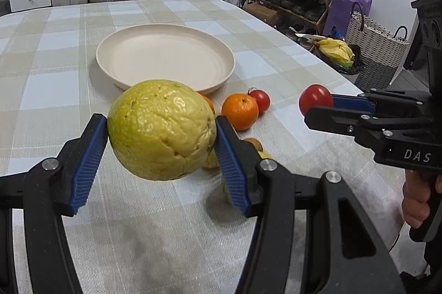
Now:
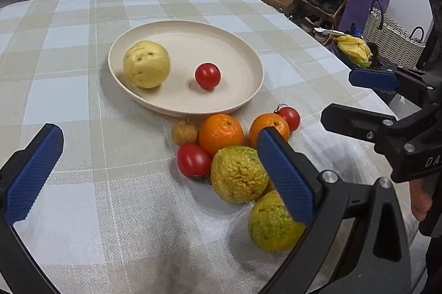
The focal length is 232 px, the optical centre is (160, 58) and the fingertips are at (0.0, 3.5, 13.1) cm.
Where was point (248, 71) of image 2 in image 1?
[221, 63]
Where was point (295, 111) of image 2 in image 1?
[264, 93]
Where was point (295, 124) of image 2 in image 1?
[264, 105]
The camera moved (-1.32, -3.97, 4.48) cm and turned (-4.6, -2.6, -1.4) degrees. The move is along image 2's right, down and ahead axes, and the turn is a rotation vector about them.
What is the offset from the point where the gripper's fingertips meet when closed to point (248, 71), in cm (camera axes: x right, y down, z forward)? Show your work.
Same point in image 1: (221, 63)
Lens distortion: small
Corrected for the turn = (221, 63) rotated by (4.6, 2.6, 1.4) degrees = (233, 46)
Parallax in y = 46 − 71 = -25 px
Pixels from centre = 46 − 58 = -12 px
Depth = (focal length × move down − pixels from centre × move ahead) ÷ parallax = (232 × (-3.97) − (-12) × 4.48) ÷ (-25) = (-921.04 − (-53.76)) ÷ (-25) = -867.28 ÷ (-25) = 34.7 cm
Right of the camera ≈ 14.0 cm
Down from the camera ≈ 2.1 cm
From the fingertips = (right, down, depth) − fingertips = (14.0, 2.1, 34.7) − (0.0, 3.5, 13.1) = (14.0, -1.4, 21.6) cm
If I closed now, would that point be between the fingertips? no
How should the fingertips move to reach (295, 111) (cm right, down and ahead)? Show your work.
Same point in image 1: (264, 93)
Lens distortion: too large to triangulate
Estimated depth ≈ 26.0 cm
Right of the camera ≈ 17.6 cm
Down from the camera ≈ 6.9 cm
From the fingertips = (right, down, depth) − fingertips = (17.6, 6.9, 26.0) − (0.0, 3.5, 13.1) = (17.6, 3.4, 12.9) cm
If I closed now, would that point be between the fingertips? no
